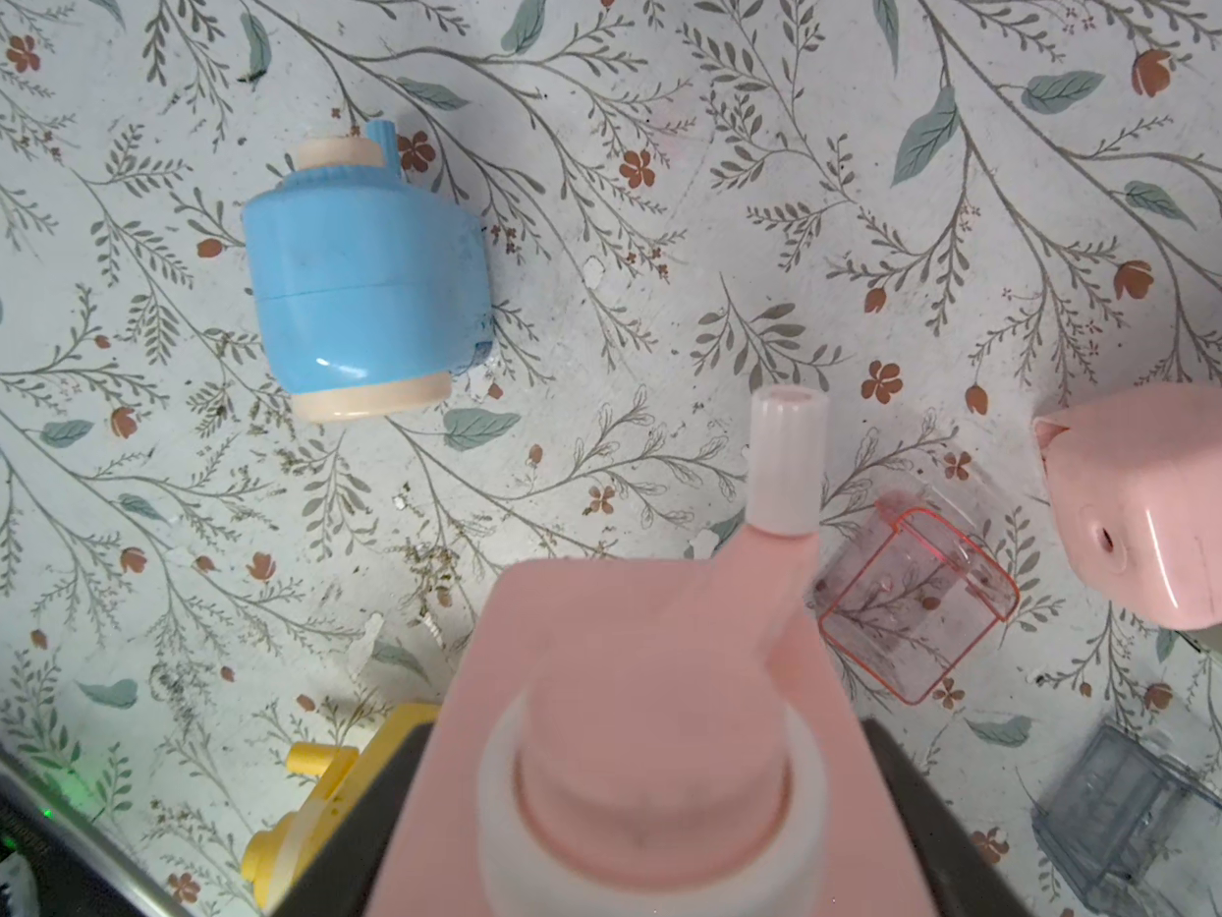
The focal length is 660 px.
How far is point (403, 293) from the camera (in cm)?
19.7
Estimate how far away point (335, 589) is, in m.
0.285
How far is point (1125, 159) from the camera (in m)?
0.258
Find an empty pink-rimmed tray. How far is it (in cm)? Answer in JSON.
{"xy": [916, 607], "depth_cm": 27.8}
